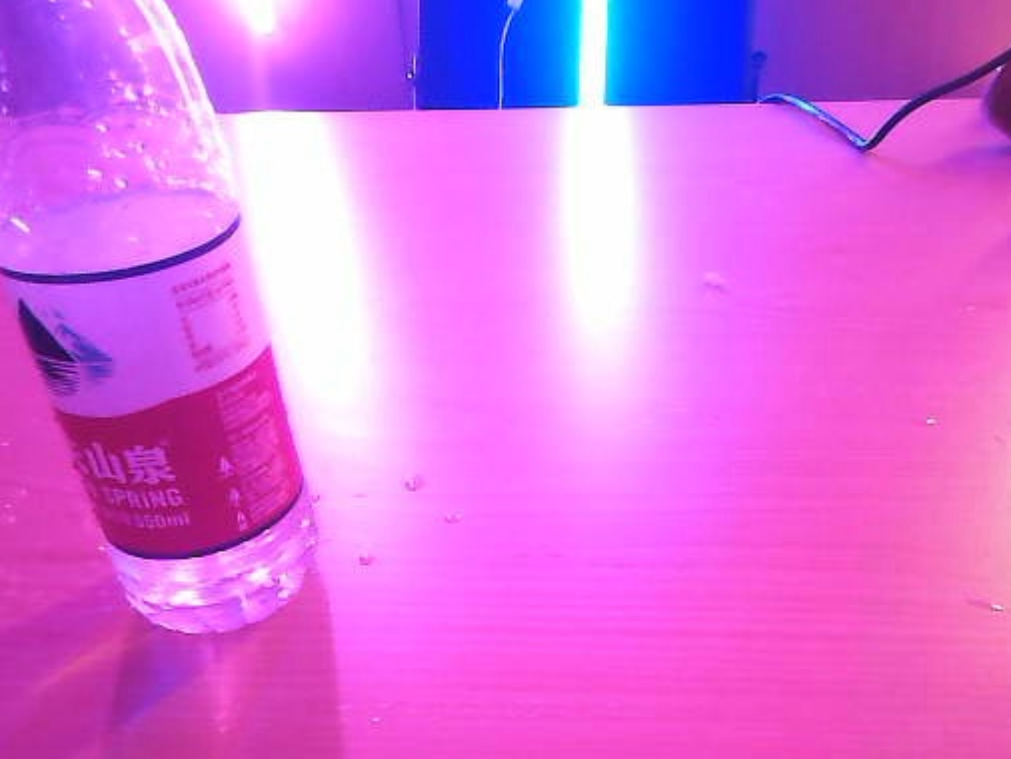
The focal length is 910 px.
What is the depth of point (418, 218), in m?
0.618
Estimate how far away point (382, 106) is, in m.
1.399
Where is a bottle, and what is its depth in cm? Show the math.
Position in the image: (90, 156)
Edge pixels: (20, 325), (243, 256)
Span in the image = sqrt((243 - 20)^2 + (325 - 256)^2) = 233 px
Actual span ≈ 5.9 cm
Distance from the camera = focal length * actual span / span in the image = 910 * 5.9 / 233 = 23.0 cm
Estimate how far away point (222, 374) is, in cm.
25.4
